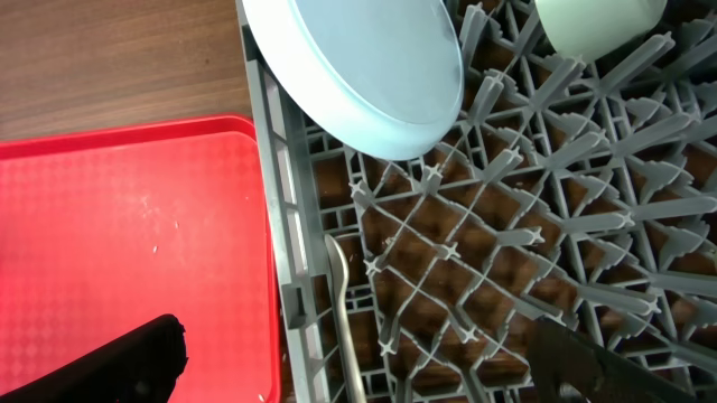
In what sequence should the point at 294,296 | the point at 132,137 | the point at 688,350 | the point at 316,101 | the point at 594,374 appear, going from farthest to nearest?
the point at 132,137 > the point at 688,350 > the point at 294,296 > the point at 316,101 > the point at 594,374

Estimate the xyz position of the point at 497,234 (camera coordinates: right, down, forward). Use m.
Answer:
(0.116, 0.028, 0.295)

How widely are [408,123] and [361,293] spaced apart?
0.16 meters

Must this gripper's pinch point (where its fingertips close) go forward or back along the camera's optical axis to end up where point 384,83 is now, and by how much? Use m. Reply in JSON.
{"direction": "forward", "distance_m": 0.120}

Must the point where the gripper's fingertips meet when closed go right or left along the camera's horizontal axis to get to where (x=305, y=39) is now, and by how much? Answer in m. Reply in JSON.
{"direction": "left", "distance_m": 0.025}

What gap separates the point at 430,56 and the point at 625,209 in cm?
19.7

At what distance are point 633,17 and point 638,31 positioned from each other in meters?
0.02

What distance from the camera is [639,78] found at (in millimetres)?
298

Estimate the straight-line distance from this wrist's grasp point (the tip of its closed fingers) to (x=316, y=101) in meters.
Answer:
0.14

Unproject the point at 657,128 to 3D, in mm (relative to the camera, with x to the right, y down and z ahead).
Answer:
(202, -48, 241)

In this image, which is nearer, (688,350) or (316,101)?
(316,101)

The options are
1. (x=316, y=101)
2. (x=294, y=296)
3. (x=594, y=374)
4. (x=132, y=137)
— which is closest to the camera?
(x=594, y=374)

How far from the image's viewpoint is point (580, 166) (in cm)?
29.8

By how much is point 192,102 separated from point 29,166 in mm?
199

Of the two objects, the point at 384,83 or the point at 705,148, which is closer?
the point at 384,83

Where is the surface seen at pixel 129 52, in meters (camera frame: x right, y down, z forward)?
(-0.250, -0.165, 0.399)

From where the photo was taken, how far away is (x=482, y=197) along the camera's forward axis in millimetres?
318

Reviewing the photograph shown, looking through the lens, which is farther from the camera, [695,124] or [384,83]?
[695,124]

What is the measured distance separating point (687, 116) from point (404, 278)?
217mm

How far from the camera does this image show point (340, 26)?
20.3 cm

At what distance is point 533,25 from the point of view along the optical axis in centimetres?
27.6

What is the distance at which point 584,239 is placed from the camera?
11.40 inches

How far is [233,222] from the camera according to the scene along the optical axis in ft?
1.15

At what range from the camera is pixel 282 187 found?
0.831 ft

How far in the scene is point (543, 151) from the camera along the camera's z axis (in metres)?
0.30

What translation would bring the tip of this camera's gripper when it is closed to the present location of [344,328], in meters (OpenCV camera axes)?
(-0.008, 0.068, 0.197)

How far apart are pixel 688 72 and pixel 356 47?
10.38 inches
